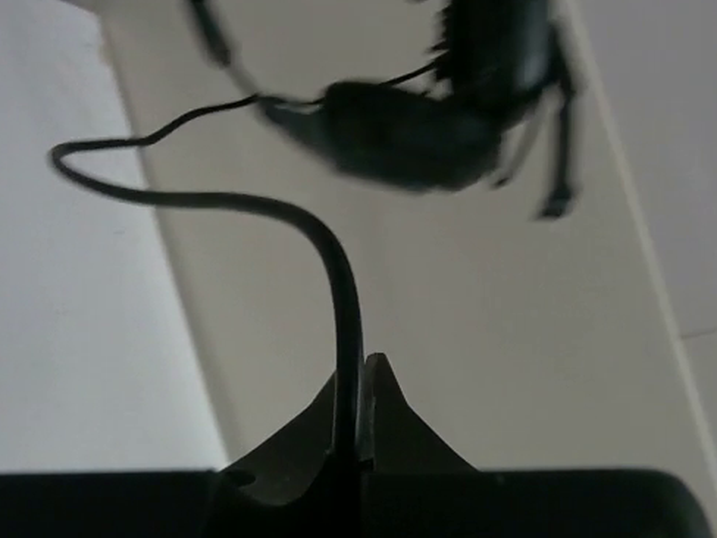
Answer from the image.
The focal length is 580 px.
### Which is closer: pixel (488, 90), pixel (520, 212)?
Pixel (488, 90)

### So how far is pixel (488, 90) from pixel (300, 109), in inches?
3.4 inches

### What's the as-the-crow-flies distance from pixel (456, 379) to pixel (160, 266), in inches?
15.4 inches

